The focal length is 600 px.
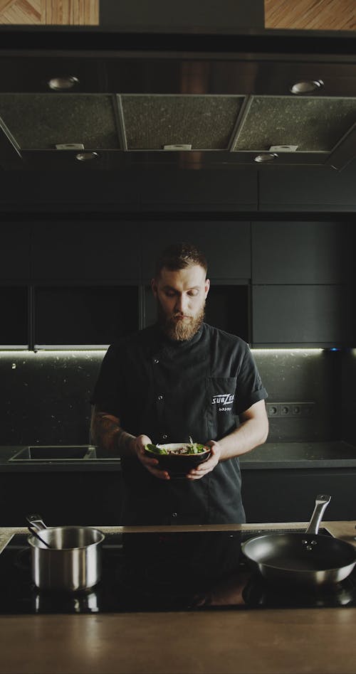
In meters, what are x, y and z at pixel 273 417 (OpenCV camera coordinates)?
(0.57, 0.48, 3.59)

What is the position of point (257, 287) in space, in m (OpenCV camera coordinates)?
(0.44, -0.28, 3.37)

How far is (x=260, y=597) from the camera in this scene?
1188mm

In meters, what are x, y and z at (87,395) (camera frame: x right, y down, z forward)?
(-0.53, 0.35, 3.57)

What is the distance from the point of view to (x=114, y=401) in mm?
2141

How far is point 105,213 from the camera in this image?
3277 millimetres

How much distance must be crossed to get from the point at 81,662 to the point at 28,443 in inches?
105

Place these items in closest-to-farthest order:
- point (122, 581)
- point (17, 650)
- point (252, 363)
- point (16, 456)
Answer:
point (17, 650), point (122, 581), point (252, 363), point (16, 456)

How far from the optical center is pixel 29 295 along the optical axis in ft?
11.0

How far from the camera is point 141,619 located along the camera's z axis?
1110mm

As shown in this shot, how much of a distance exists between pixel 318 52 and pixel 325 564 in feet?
3.38

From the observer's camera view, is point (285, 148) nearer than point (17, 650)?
No

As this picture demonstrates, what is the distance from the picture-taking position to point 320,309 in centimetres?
339

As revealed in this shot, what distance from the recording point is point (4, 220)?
333 cm

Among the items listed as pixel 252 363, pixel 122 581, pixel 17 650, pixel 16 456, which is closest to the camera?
pixel 17 650

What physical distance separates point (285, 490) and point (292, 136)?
2024 millimetres

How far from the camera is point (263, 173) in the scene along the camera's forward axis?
10.7 feet

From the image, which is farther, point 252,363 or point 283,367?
point 283,367

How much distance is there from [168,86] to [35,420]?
2752mm

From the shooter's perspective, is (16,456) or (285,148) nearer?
(285,148)

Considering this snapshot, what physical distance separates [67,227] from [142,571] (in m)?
2.37

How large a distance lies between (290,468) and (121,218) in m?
1.61

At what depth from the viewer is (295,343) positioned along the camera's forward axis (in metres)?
3.38
